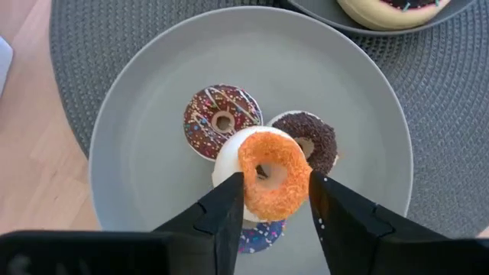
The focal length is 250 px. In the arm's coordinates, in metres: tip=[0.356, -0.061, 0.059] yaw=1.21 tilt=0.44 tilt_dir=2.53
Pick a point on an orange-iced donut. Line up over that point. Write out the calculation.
Orange-iced donut: at (273, 175)
Going straight down, the gripper lands at: (268, 182)
Error right in the picture ≈ 0.003 m
Error up in the picture ≈ 0.003 m
Picture right, in the arm's axes = (cos(yaw), sin(yaw)) = (cos(1.21), sin(1.21)) = (0.353, 0.936)
Picture up, in the arm's axes = (-sin(yaw), cos(yaw)) = (-0.936, 0.353)
Move = error right × picture right + error up × picture up = 0.003 × (0.353, 0.936) + 0.003 × (-0.936, 0.353) = (-0.002, 0.004) m
Goal = tip + move = (0.356, -0.061) + (-0.002, 0.004) = (0.354, -0.057) m
Length of the move = √((-0.002)² + 0.004²) = 0.004 m
Lined up to begin with (within 0.02 m)? 0.004 < 0.02, so yes
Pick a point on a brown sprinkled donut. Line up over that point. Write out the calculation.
Brown sprinkled donut: at (221, 121)
Going straight down, the gripper lands at: (268, 182)
Error right in the picture ≈ -0.021 m
Error up in the picture ≈ 0.034 m
Picture right, in the arm's axes = (cos(yaw), sin(yaw)) = (cos(1.21), sin(1.21)) = (0.353, 0.936)
Picture up, in the arm's axes = (-sin(yaw), cos(yaw)) = (-0.936, 0.353)
Move = error right × picture right + error up × picture up = -0.021 × (0.353, 0.936) + 0.034 × (-0.936, 0.353) = (-0.039, -0.008) m
Goal = tip + move = (0.356, -0.061) + (-0.039, -0.008) = (0.317, -0.069) m
Length of the move = √((-0.039)² + (-0.008)²) = 0.040 m
Lined up to begin with (within 0.02 m)? 0.040 ≥ 0.02, so no
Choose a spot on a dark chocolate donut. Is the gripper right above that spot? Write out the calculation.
Dark chocolate donut: at (312, 141)
Going straight down, the gripper lands at: (268, 182)
Error right in the picture ≈ 0.034 m
Error up in the picture ≈ 0.021 m
Picture right, in the arm's axes = (cos(yaw), sin(yaw)) = (cos(1.21), sin(1.21)) = (0.353, 0.936)
Picture up, in the arm's axes = (-sin(yaw), cos(yaw)) = (-0.936, 0.353)
Move = error right × picture right + error up × picture up = 0.034 × (0.353, 0.936) + 0.021 × (-0.936, 0.353) = (-0.008, 0.039) m
Goal = tip + move = (0.356, -0.061) + (-0.008, 0.039) = (0.348, -0.022) m
Length of the move = √((-0.008)² + 0.039²) = 0.040 m
Lined up (within 0.02 m)? 0.040 ≥ 0.02, so no
